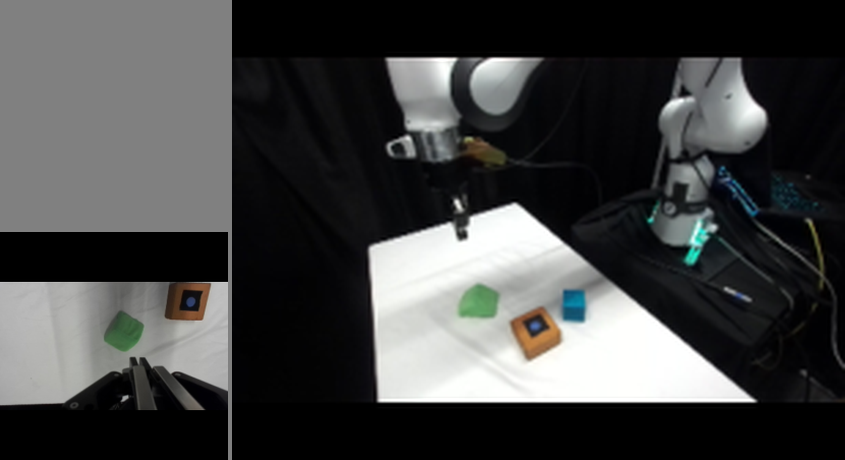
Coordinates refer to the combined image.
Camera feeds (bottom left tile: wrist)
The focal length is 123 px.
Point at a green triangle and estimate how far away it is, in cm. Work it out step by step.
Location: (124, 331)
Edge pixels: (115, 347), (132, 318)
Size in pixels = √((132 - 115)² + (347 - 318)²) = 34 px
Real size ≈ 9.8 cm
Distance = focal length · real size / size in pixels = 123 · 9.8 / 34 = 35.5 cm
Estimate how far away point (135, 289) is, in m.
0.336
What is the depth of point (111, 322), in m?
0.359
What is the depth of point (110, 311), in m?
0.351
